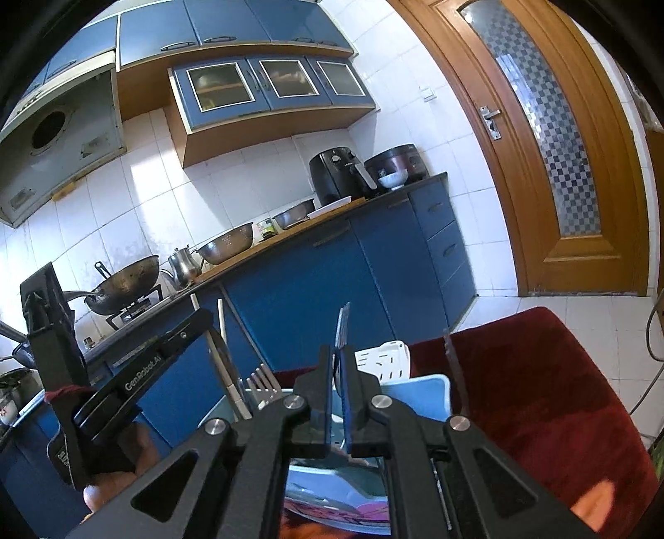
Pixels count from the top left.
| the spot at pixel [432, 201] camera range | 1172 mm |
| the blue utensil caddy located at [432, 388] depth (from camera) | 133 mm |
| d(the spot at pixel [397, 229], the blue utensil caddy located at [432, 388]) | 941 mm |
